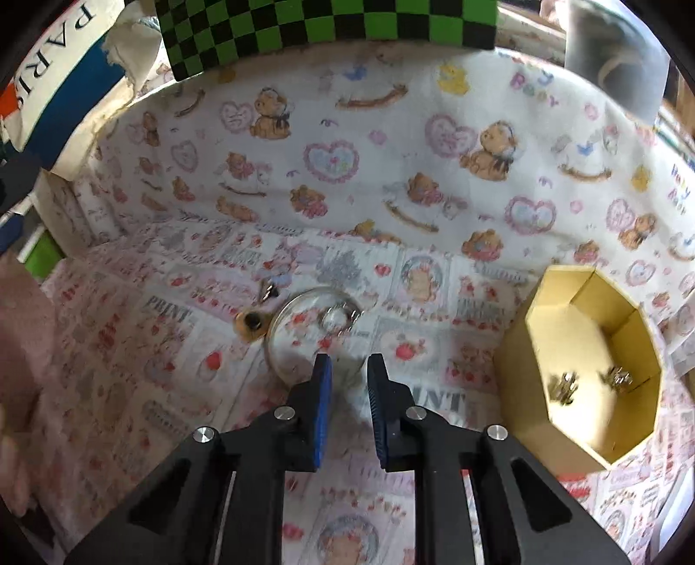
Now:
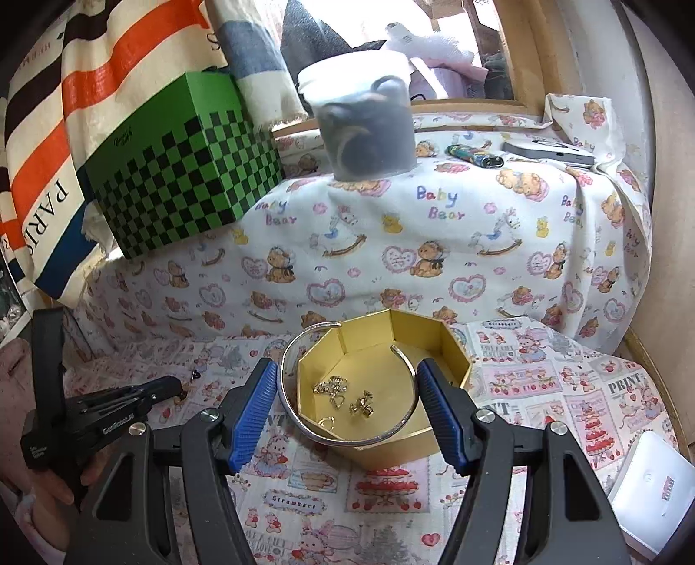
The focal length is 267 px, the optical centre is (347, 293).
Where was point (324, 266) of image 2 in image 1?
[551, 182]
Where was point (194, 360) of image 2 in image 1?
[264, 263]
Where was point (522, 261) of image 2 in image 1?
[682, 273]
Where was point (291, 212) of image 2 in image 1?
[556, 92]
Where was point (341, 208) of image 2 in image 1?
[610, 128]
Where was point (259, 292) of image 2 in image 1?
[429, 177]
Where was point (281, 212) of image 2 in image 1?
[544, 83]
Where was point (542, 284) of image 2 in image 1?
[677, 297]
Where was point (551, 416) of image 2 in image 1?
[660, 429]
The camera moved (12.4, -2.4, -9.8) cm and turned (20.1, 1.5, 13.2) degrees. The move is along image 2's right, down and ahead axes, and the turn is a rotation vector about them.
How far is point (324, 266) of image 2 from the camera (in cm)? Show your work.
In image 1: (551, 182)
Lens distortion: too large to triangulate
Depth by eye ≈ 23.4 cm
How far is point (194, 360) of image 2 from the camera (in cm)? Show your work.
In image 1: (264, 263)
Lens distortion: too large to triangulate
Depth by eye ≈ 27.6 cm
